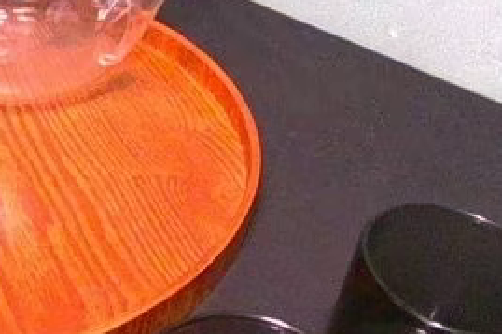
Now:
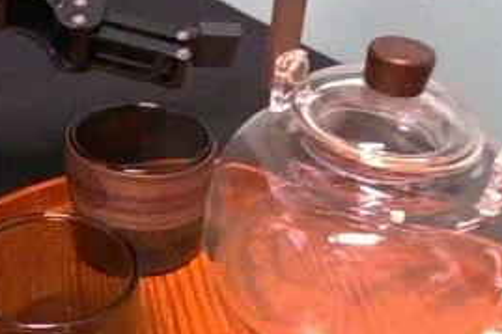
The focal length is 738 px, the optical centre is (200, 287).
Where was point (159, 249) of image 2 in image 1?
out of view
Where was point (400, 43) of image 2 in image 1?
out of view
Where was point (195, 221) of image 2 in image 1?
out of view
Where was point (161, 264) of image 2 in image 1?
out of view
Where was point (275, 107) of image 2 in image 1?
out of view
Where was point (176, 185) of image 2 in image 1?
out of view
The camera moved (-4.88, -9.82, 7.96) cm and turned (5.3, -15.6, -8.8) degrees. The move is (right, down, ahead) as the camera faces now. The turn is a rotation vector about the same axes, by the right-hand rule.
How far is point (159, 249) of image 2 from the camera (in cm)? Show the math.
Same point in image 1: out of view, so can't triangulate
Depth ≈ 34.5 cm
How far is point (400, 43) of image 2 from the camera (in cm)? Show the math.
Same point in image 1: out of view, so can't triangulate
Depth ≈ 28.5 cm
